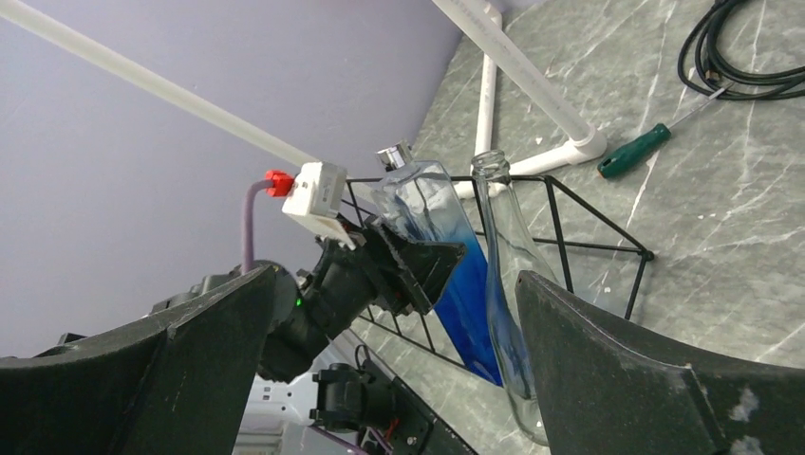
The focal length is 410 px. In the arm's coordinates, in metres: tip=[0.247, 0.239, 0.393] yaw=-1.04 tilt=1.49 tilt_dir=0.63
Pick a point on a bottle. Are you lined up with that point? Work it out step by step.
Bottle: at (515, 256)
Spot straight below the gripper: (721, 402)
Offset right in the picture ≈ -0.074 m
Offset up in the picture ≈ 0.112 m
Picture right, in the arm's axes = (cos(yaw), sin(yaw)) = (cos(-1.04), sin(-1.04)) = (0.506, -0.862)
Picture up, in the arm's axes = (-sin(yaw), cos(yaw)) = (0.862, 0.506)
Move = offset right × picture right + offset up × picture up = -0.074 × (0.506, -0.862) + 0.112 × (0.862, 0.506) = (0.059, 0.120) m
Goal = tip + move = (0.247, 0.239) + (0.059, 0.120) = (0.306, 0.359) m
Length of the move = √(0.059² + 0.120²) = 0.134 m
Lined up (within 0.02 m)? 0.134 ≥ 0.02, so no
